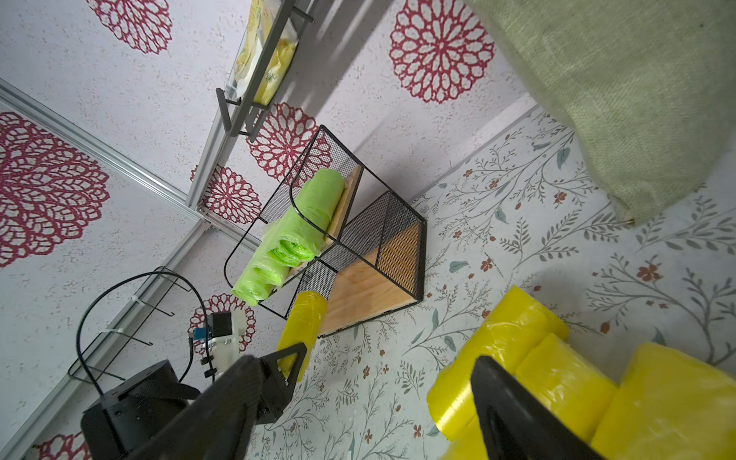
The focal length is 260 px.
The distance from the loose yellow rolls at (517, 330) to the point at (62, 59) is 96 cm.
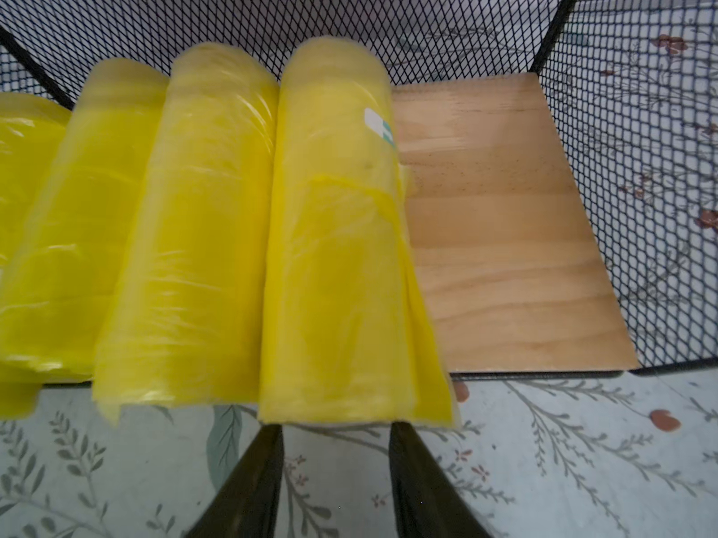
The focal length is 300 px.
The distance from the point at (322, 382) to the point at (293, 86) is 10 cm.
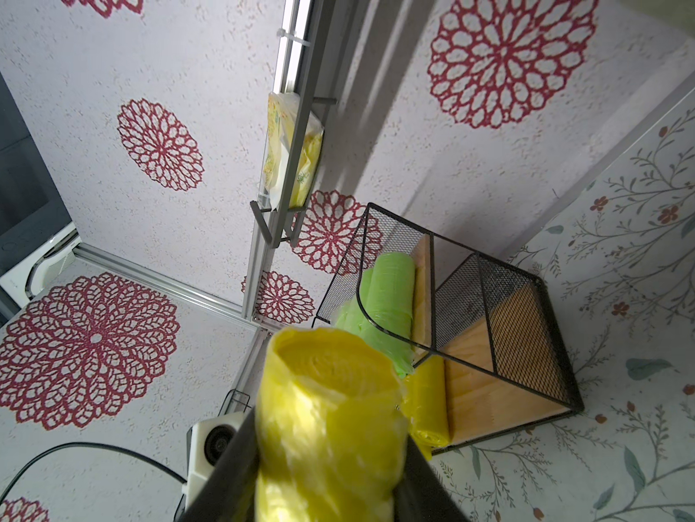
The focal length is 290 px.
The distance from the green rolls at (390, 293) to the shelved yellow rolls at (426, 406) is 23 cm.
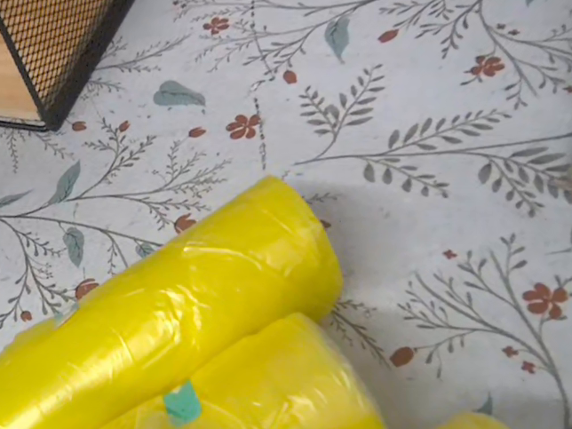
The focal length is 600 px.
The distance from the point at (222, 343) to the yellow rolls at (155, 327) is 2 cm.
